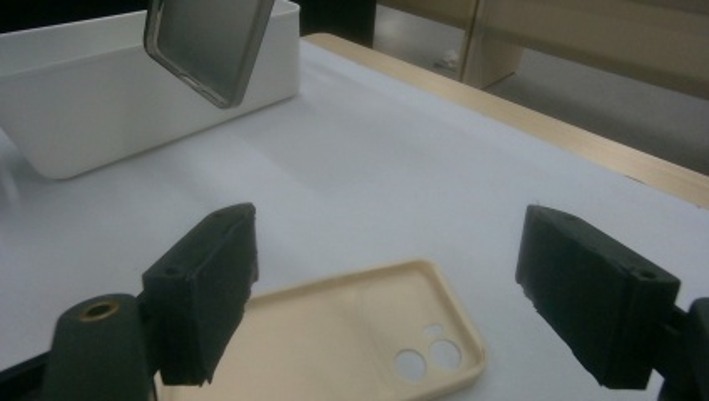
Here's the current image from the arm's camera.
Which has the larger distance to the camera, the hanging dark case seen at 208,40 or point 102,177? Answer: point 102,177
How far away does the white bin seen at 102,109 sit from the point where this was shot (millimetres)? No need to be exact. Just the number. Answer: 296
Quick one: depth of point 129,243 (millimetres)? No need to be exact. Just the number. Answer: 260
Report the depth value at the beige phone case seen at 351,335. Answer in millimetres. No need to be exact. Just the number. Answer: 210
